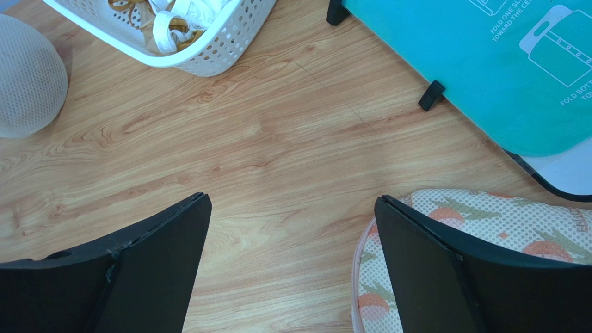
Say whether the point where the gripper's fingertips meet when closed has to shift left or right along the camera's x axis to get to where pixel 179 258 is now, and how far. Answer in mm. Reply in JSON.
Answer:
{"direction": "left", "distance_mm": 42}

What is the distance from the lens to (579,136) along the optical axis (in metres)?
0.21

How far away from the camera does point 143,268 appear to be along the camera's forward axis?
87 millimetres

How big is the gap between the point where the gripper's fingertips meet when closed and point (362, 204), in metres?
0.17

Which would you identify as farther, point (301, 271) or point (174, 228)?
point (301, 271)

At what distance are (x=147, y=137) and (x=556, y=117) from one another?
0.44 m

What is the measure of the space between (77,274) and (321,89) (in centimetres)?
30.7

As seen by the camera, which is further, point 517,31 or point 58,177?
point 58,177

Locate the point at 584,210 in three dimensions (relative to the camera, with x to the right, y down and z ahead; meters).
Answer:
(0.224, 0.034, 0.226)

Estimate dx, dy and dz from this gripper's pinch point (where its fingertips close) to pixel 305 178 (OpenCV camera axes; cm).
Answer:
(1.6, -0.3, 17.8)

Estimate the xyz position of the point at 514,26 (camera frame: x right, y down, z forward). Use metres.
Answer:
(0.154, -0.096, 0.203)

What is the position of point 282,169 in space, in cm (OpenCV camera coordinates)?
(-1.1, 0.5, 33.8)

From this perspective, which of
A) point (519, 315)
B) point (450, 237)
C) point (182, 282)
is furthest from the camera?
point (182, 282)

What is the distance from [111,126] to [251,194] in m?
0.25

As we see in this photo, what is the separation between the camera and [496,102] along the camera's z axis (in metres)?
0.24

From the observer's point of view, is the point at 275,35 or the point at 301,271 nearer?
the point at 301,271

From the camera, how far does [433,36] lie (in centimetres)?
25.6

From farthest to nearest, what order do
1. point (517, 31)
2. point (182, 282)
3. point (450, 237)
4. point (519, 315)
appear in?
point (517, 31)
point (182, 282)
point (450, 237)
point (519, 315)

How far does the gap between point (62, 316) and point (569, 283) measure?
0.09 meters

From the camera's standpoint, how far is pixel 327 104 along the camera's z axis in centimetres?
33.3

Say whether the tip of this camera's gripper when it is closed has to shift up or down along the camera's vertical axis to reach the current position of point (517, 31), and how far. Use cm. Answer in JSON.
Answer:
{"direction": "up", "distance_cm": 11.0}

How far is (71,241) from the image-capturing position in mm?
423

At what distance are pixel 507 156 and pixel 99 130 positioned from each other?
1.687 feet

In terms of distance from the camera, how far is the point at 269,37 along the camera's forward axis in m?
0.37

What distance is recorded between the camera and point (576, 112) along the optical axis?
20.1 centimetres

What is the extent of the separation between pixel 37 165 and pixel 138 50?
0.31m

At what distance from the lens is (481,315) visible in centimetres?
6.5
